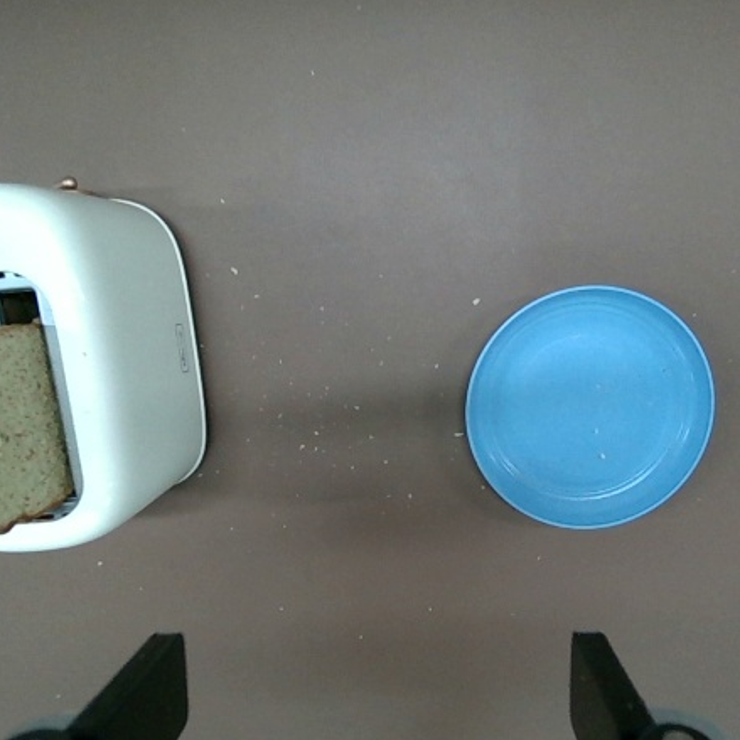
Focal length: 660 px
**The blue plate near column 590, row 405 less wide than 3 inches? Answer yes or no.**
no

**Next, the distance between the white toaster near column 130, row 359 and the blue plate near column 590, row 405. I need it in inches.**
13.8 inches

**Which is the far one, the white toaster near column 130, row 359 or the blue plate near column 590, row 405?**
the blue plate

